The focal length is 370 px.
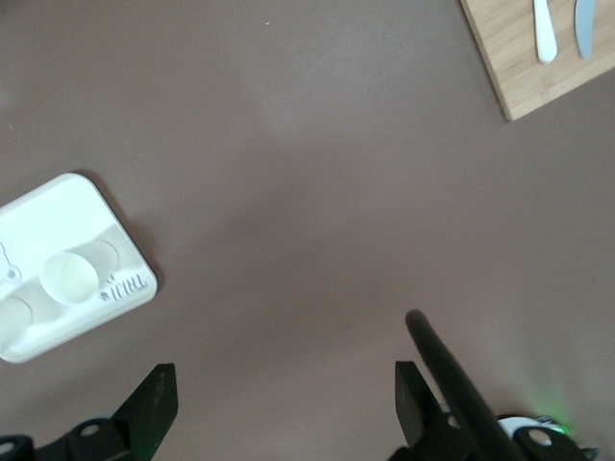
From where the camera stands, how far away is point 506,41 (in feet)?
1.55

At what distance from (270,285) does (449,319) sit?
29.7 centimetres

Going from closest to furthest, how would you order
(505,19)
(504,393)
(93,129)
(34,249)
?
(505,19)
(93,129)
(34,249)
(504,393)

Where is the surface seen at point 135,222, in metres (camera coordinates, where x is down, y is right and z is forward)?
(-0.015, -0.261, 0.556)

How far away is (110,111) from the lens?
509mm

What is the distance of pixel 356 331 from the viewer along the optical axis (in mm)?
613

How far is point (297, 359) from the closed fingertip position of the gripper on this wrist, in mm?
490

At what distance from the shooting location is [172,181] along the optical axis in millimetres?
538

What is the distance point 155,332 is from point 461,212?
52.4 centimetres

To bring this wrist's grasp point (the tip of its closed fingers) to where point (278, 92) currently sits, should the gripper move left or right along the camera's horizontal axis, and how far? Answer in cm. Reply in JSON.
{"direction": "left", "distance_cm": 3.2}

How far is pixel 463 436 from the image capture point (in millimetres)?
95

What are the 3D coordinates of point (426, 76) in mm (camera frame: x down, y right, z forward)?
(-211, 158, 500)

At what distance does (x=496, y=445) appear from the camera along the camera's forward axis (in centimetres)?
8.7

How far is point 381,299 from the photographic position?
0.60 meters

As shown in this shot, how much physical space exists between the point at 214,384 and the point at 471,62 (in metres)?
0.64

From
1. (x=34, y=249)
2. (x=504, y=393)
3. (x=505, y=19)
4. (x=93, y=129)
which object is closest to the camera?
(x=505, y=19)

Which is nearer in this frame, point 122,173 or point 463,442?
point 463,442

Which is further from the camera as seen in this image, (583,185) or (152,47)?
(583,185)

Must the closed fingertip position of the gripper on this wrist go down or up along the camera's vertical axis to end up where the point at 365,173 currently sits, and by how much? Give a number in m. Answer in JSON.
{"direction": "up", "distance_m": 0.145}

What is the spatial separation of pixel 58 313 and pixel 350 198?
19.76 inches

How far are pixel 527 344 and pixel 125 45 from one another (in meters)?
0.76

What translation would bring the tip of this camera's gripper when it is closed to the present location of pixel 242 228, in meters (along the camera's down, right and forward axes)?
(-0.066, -0.090, 0.396)

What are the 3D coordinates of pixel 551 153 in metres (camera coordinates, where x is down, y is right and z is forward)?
(-0.114, 0.348, 0.531)

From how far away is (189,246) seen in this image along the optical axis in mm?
567

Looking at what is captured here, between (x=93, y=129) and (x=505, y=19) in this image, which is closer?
(x=505, y=19)

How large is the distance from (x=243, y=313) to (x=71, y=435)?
50.7cm

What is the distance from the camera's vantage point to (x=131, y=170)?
53.3cm
